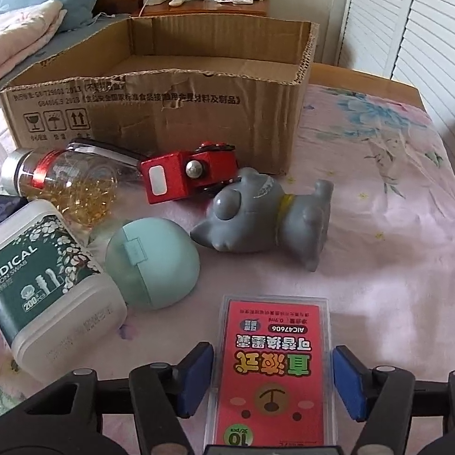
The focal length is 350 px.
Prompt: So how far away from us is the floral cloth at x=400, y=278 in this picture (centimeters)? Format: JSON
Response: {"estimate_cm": 20.0}

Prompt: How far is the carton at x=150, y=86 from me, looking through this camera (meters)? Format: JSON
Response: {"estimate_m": 0.197}

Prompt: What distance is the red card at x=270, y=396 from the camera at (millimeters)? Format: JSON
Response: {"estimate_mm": 131}

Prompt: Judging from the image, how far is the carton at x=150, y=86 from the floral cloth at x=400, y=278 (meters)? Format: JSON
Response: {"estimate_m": 0.201}

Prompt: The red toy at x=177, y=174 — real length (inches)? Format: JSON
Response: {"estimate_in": 2.3}

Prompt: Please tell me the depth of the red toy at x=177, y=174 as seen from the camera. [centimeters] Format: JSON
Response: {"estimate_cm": 19.4}

